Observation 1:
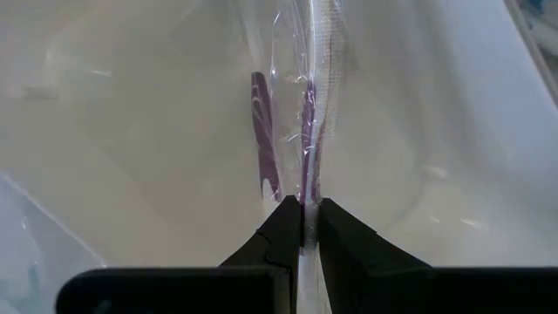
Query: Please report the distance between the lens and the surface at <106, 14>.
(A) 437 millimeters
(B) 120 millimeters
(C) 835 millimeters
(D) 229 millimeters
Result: (B) 120 millimeters
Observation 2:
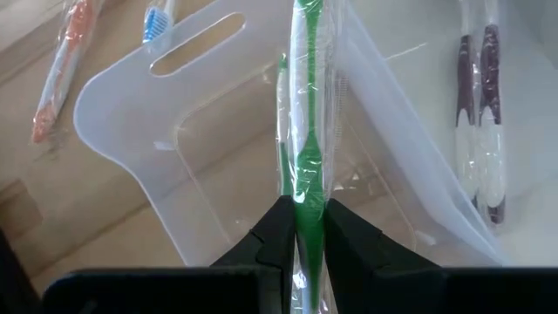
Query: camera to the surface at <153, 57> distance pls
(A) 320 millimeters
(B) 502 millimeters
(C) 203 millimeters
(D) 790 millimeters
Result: (C) 203 millimeters
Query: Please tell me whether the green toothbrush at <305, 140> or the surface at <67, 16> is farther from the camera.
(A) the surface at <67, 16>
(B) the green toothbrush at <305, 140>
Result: (A) the surface at <67, 16>
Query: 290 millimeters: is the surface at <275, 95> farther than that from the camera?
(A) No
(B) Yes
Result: (A) No
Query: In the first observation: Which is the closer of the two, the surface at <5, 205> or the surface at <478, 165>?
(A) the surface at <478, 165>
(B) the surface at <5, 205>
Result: (B) the surface at <5, 205>
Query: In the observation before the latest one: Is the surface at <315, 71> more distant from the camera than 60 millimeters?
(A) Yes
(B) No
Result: (A) Yes
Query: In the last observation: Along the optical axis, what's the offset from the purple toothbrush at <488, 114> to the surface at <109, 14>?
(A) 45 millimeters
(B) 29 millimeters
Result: (B) 29 millimeters
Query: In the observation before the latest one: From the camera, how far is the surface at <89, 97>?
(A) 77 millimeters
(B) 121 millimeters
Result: (B) 121 millimeters
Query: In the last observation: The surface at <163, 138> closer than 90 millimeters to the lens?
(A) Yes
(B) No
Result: (B) No
